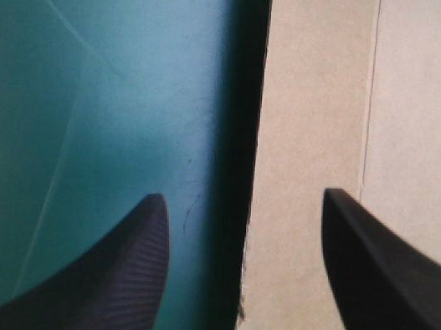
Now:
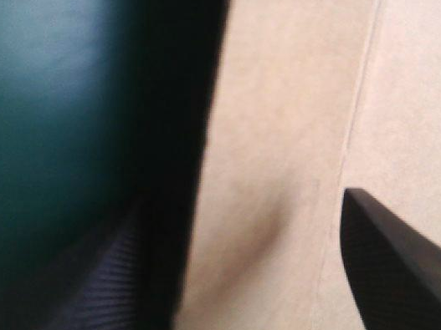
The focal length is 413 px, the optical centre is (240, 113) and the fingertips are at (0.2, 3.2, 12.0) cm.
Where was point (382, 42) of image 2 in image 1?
[379, 117]
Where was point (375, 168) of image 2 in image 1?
[389, 202]
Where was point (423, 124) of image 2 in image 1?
[429, 175]
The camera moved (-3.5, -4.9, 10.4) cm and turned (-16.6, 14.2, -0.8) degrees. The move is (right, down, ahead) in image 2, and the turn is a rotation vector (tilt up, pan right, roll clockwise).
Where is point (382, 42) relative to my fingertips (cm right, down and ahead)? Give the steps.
In image 1: (379, 117)
Lens distortion: small
Corrected for the turn = (379, 117) rotated by (16.6, -14.2, 0.8) degrees = (275, -2)
Disparity in x = 275 − 382 = -107 px
Pixels from centre = 275 − 240 = 35 px
Depth = (focal length × move right − pixels from centre × move ahead) ÷ disparity = (413 × (-3.5) − 35 × 10.4) ÷ (-107) = (-1445.5 − 364) ÷ (-107) = -1809.5 ÷ (-107) = 16.9 cm
Right of the camera = (x − centre x) × depth ÷ focal length = (382 − 240) × 16.9 ÷ 413 = 5.8 cm
Down from the camera = (y − centre y) × depth ÷ focal length = (42 − 113) × 16.9 ÷ 413 = -2.9 cm
Offset = (right, down, depth) − fingertips = (5.8, -2.9, 16.9) − (0.2, 3.2, 12.0) = (5.6, -6.1, 4.9) cm
Between the fingers? no
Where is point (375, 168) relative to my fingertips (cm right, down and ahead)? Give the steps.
In image 1: (389, 202)
Lens distortion: small
Corrected for the turn = (389, 202) rotated by (16.6, -14.2, 0.8) degrees = (278, 80)
Disparity in x = 278 − 375 = -97 px
Pixels from centre = 278 − 240 = 38 px
Depth = (focal length × move right − pixels from centre × move ahead) ÷ disparity = (413 × (-3.5) − 38 × 10.4) ÷ (-97) = (-1445.5 − 395.2) ÷ (-97) = -1840.7 ÷ (-97) = 19.0 cm
Right of the camera = (x − centre x) × depth ÷ focal length = (375 − 240) × 19.0 ÷ 413 = 6.2 cm
Down from the camera = (y − centre y) × depth ÷ focal length = (168 − 113) × 19.0 ÷ 413 = 2.5 cm
Offset = (right, down, depth) − fingertips = (6.2, 2.5, 19.0) − (0.2, 3.2, 12.0) = (6.0, -0.7, 7.0) cm
Between the fingers? no
